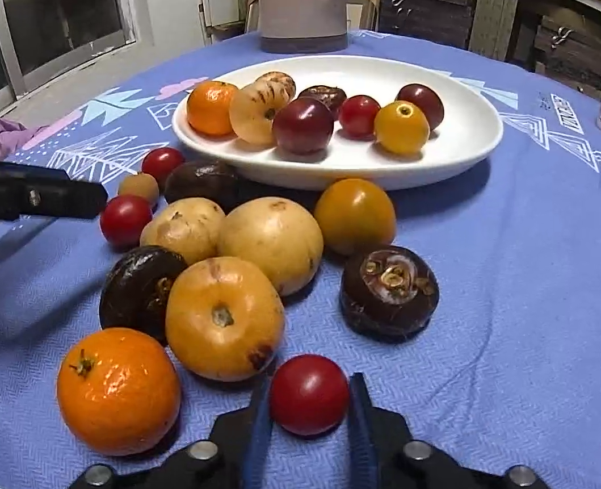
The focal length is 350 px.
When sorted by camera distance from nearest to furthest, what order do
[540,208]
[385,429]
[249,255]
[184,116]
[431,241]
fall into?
[385,429] → [249,255] → [431,241] → [540,208] → [184,116]

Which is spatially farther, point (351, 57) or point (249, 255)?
point (351, 57)

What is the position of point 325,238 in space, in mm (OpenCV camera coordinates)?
(11, -3, 161)

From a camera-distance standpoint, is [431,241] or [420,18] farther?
[420,18]

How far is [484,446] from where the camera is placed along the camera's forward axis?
9.9 centimetres

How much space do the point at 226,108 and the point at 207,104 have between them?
1.5 cm

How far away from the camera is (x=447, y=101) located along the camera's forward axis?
0.290 metres

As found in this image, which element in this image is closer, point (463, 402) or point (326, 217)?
point (463, 402)

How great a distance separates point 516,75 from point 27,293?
2.408 ft

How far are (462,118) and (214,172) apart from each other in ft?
0.710

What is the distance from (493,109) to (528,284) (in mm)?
158

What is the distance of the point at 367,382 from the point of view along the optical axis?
12.4 centimetres

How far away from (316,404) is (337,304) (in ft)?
0.193

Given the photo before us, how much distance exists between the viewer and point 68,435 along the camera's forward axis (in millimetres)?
104

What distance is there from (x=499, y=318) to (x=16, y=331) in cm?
25.6

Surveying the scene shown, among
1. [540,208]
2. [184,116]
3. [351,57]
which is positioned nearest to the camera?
[540,208]

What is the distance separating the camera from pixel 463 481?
56 millimetres

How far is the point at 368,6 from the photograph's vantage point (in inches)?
47.32

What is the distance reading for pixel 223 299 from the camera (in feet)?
0.372

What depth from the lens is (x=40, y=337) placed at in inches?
5.61

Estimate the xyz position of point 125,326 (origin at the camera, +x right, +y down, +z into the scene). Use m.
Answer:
(-0.066, 0.029, 0.117)

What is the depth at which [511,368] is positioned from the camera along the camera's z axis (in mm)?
122

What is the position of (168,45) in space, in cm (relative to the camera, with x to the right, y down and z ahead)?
(-58.4, -92.1, 131.0)
